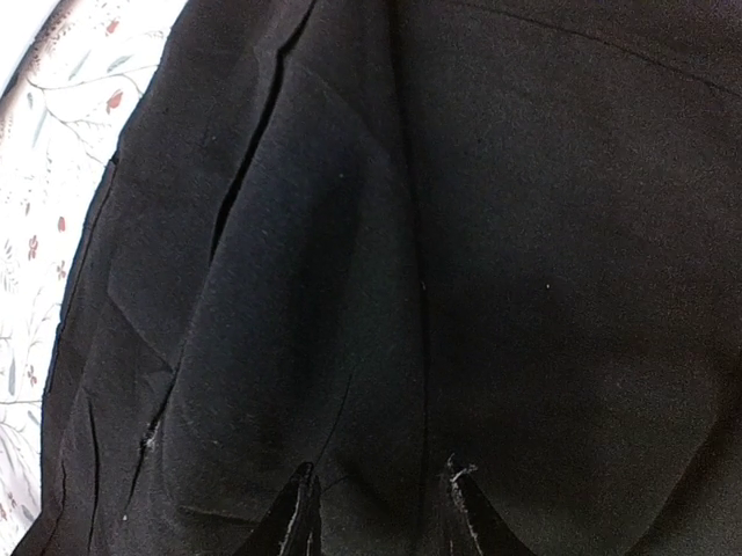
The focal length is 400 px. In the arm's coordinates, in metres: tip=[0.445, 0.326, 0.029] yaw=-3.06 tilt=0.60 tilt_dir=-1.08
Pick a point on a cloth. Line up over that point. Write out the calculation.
Cloth: at (398, 236)
Going straight down, the gripper lands at: (390, 460)
Error right in the picture ≈ 0.002 m
Error up in the picture ≈ 0.066 m
Picture right, in the arm's axes = (cos(yaw), sin(yaw)) = (cos(-3.06), sin(-3.06)) = (-0.997, -0.082)
Picture up, in the arm's axes = (-sin(yaw), cos(yaw)) = (0.082, -0.997)
Move = error right × picture right + error up × picture up = 0.002 × (-0.997, -0.082) + 0.066 × (0.082, -0.997) = (0.003, -0.066) m
Target = tip + move = (0.445, 0.326) + (0.003, -0.066) = (0.448, 0.260) m
Length of the move = √(0.003² + (-0.066)²) = 0.066 m
Already lined up (within 0.02 m)? 0.066 ≥ 0.02, so no
